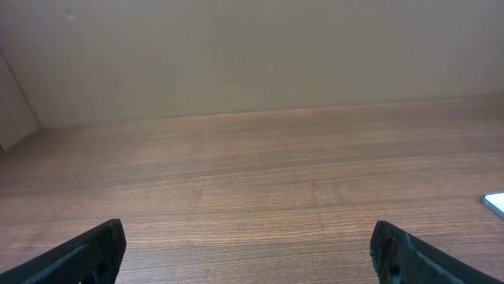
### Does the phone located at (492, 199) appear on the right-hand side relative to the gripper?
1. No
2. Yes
2

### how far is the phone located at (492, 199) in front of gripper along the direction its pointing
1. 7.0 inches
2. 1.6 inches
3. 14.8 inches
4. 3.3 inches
1

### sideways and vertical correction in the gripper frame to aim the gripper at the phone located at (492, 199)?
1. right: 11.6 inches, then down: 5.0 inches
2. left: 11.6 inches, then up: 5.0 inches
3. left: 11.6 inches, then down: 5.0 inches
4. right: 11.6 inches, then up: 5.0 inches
1

